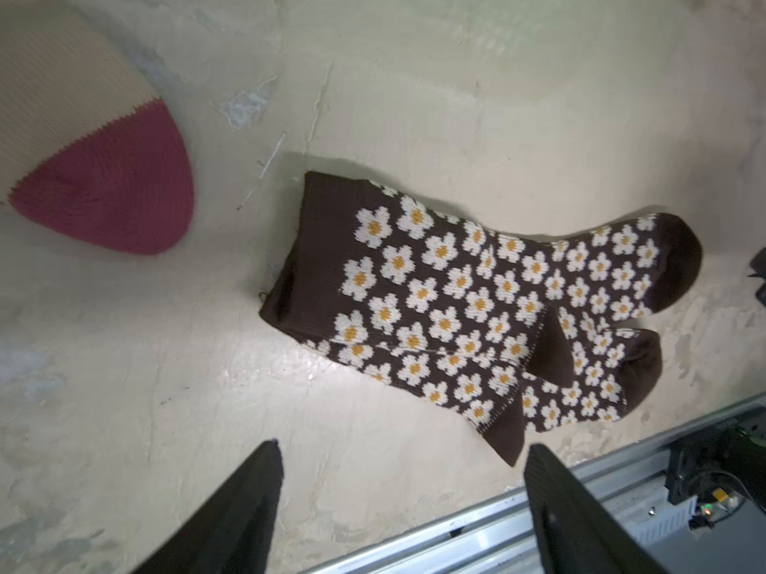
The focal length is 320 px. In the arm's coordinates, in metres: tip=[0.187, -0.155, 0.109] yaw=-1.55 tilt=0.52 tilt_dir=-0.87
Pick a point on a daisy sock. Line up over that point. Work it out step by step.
Daisy sock: pixel (75, 140)
Where the gripper would land: (348, 356)
Error right in the picture ≈ -0.093 m
Error up in the picture ≈ 0.093 m
Picture right, in the arm's axes = (cos(yaw), sin(yaw)) = (cos(-1.55), sin(-1.55)) = (0.021, -1.000)
Picture up, in the arm's axes = (-sin(yaw), cos(yaw)) = (1.000, 0.021)
Move = error right × picture right + error up × picture up = -0.093 × (0.021, -1.000) + 0.093 × (1.000, 0.021) = (0.091, 0.095) m
New position = tip + move = (0.187, -0.155) + (0.091, 0.095) = (0.278, -0.060) m
Distance to move = √(0.091² + 0.095²) = 0.132 m
Lined up before moving (within 0.02 m)? 0.132 ≥ 0.02, so no
